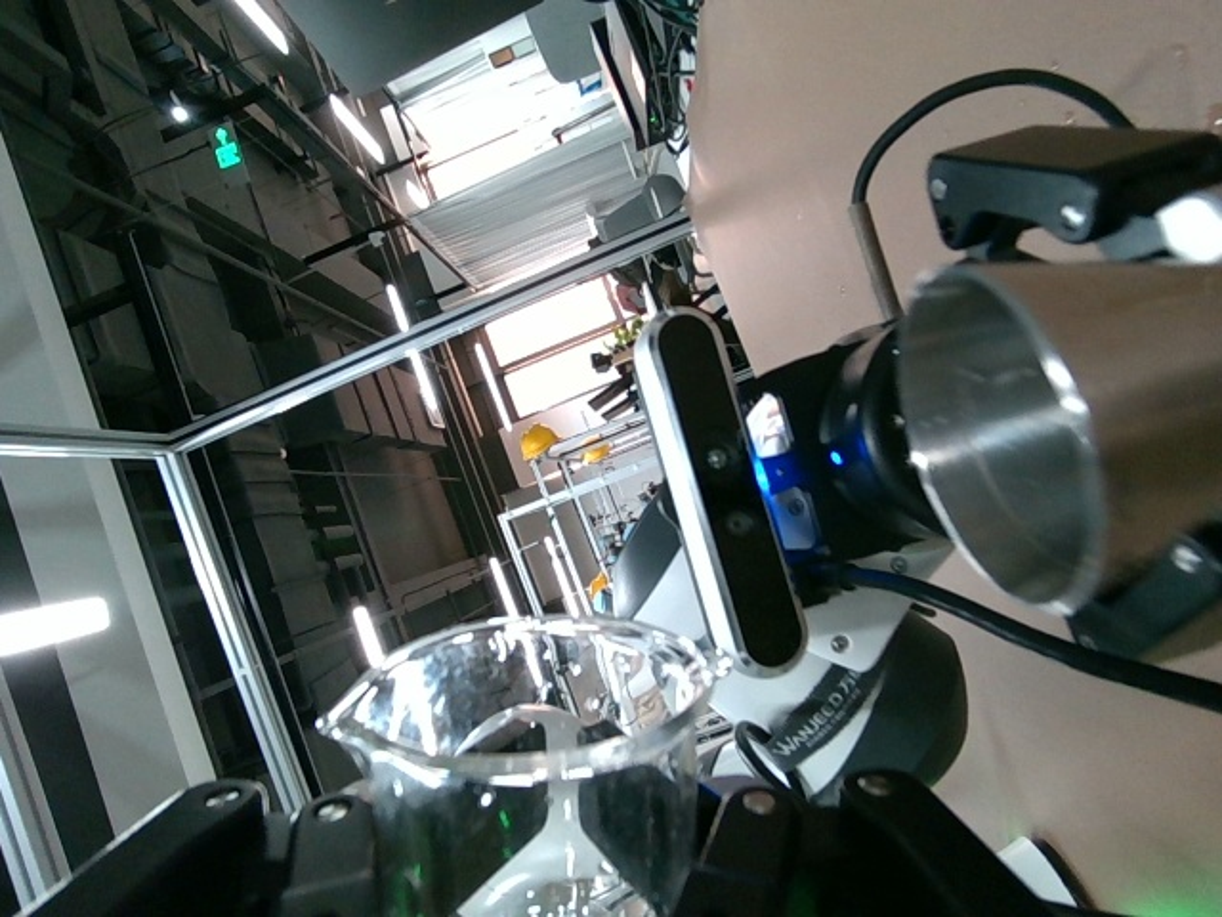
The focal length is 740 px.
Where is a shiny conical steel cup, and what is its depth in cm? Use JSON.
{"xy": [1062, 383], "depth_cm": 11.4}
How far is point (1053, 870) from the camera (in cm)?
71.1
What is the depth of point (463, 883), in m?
0.092
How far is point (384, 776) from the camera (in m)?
0.104
